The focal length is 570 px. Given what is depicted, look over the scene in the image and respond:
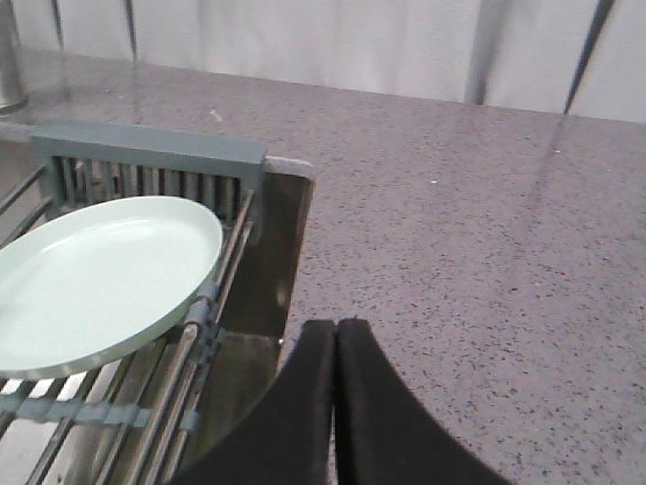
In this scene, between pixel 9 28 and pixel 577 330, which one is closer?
pixel 577 330

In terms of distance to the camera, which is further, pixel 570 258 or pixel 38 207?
pixel 38 207

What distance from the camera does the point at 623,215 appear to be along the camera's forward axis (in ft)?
1.527

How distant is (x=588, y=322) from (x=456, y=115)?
30.5cm

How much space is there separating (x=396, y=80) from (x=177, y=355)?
420 millimetres

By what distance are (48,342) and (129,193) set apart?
0.166 m

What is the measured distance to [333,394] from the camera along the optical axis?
0.308ft

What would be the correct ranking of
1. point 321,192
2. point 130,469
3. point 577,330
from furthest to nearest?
point 321,192
point 577,330
point 130,469

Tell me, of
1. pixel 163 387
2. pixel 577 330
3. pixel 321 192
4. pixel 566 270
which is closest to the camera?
pixel 163 387

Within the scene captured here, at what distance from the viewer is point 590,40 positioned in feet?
1.928

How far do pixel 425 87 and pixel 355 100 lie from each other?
8.2 centimetres

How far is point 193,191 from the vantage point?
0.500 metres

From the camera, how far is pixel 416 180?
1.585ft

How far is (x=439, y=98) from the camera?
0.633 meters

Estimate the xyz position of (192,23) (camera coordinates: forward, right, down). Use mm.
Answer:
(613, -139, -234)

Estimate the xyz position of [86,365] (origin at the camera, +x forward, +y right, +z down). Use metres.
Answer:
(0.344, -0.137, 0.071)

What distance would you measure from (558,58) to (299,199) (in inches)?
12.83

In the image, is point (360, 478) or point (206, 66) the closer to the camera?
point (360, 478)

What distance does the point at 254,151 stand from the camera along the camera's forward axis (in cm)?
49.3

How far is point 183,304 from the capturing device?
0.365m

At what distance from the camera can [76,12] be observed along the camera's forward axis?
2.025 ft

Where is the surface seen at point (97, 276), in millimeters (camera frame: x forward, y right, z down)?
(435, -167, 25)

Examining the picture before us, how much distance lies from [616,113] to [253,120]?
15.56 inches
